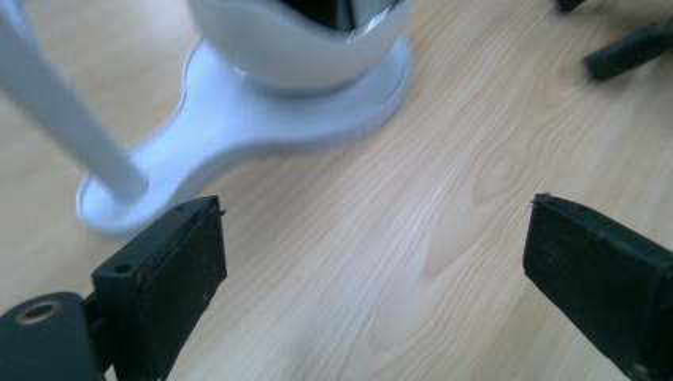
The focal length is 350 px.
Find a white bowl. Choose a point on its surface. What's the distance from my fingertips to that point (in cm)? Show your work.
Where the fingertips would meet: pixel (366, 213), depth ≈ 11.4 cm
White bowl: pixel (296, 56), depth ≈ 17.7 cm
Ahead = object depth - fingertip depth = 17.7 - 11.4 = 6.3 cm
Right of the fingertips ≈ -3.1 cm
Down from the fingertips ≈ -7.6 cm
Distance = √(ahead² + right² + down²) = √(6.3² + (-3.1)² + (-7.6)²) = 10.3 cm
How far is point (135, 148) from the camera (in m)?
0.213
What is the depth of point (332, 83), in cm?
20.2
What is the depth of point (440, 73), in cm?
26.3
